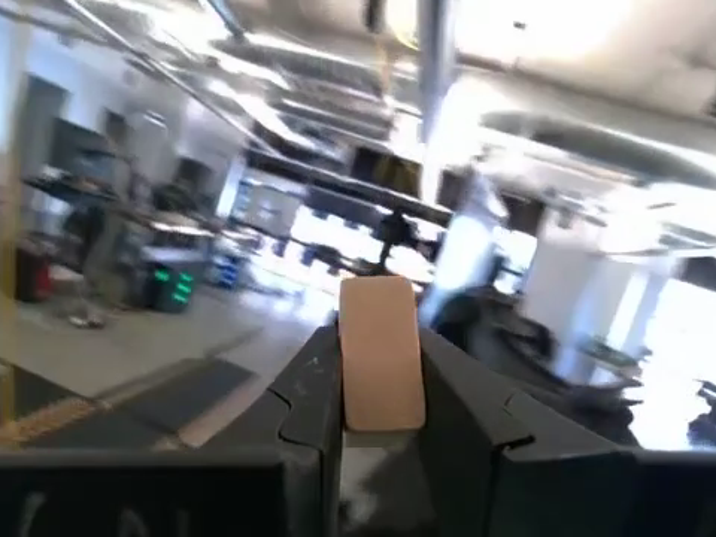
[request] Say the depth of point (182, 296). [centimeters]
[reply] 470 cm
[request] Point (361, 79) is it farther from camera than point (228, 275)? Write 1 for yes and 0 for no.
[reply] 0
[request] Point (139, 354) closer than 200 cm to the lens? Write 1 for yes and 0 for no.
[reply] 0
